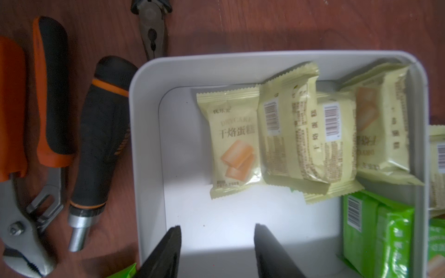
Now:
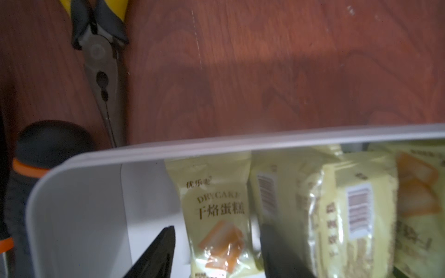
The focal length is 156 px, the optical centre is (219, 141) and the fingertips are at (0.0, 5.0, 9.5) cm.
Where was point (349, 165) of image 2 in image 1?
[325, 95]
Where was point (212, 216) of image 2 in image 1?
[231, 137]
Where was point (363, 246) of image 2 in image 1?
[335, 148]
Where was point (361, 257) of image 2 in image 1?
[334, 157]
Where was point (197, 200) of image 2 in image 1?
[220, 123]
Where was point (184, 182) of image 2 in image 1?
[212, 110]
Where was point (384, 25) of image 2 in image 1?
[347, 13]
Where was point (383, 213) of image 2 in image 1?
[347, 125]
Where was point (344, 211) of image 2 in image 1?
[322, 120]
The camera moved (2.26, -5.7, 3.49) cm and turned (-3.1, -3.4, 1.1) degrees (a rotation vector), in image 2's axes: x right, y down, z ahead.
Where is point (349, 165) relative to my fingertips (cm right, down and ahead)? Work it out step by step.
Same point in image 1: (325, 95)
Lens distortion: small
Corrected for the turn = (325, 95) rotated by (3.1, 3.4, -1.1) degrees = (340, 81)
Shift in y = 81 − 165 = -84 px
Pixels from centre = 81 − 141 = -60 px
Depth = (focal length × move down − pixels from centre × move ahead) / shift = (156 × (-5.7) − (-60) × 3.49) / (-84) = (-889.2 − (-209.4)) / (-84) = -679.8 / (-84) = 8.1 cm
Right of the camera ≈ 6.8 cm
Down from the camera ≈ 1.1 cm
From the fingertips = (right, down, depth) − fingertips = (6.8, 1.1, 8.1) − (0.0, 5.0, 9.5) = (6.8, -3.9, -1.4) cm
Between the fingers? no
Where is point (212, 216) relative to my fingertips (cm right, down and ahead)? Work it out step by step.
Same point in image 1: (231, 137)
Lens distortion: small
Corrected for the turn = (231, 137) rotated by (3.1, 3.4, -1.1) degrees = (240, 128)
Shift in y = 128 − 216 = -88 px
Pixels from centre = 128 − 141 = -13 px
Depth = (focal length × move down − pixels from centre × move ahead) / shift = (156 × (-5.7) − (-13) × 3.49) / (-88) = (-889.2 − (-45.37)) / (-88) = -843.83 / (-88) = 9.6 cm
Right of the camera ≈ -0.5 cm
Down from the camera ≈ 4.3 cm
From the fingertips = (right, down, depth) − fingertips = (-0.5, 4.3, 9.6) − (0.0, 5.0, 9.5) = (-0.5, -0.7, 0.1) cm
Between the fingers? yes
